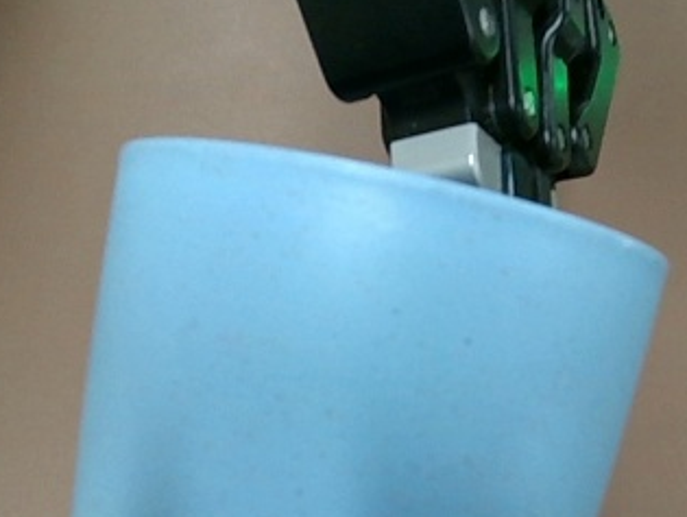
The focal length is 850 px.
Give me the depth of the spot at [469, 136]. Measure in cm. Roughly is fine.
The spot at [469, 136] sits about 14 cm away.
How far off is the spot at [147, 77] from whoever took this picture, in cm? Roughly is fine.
About 67 cm.
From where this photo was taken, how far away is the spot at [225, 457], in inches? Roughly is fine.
Somewhere near 3 in.
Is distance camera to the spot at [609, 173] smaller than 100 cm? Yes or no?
Yes.
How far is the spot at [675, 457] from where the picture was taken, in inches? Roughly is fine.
The spot at [675, 457] sits about 21 in away.
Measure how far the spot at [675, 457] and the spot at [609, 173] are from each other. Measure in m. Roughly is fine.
Straight line: 0.22 m.
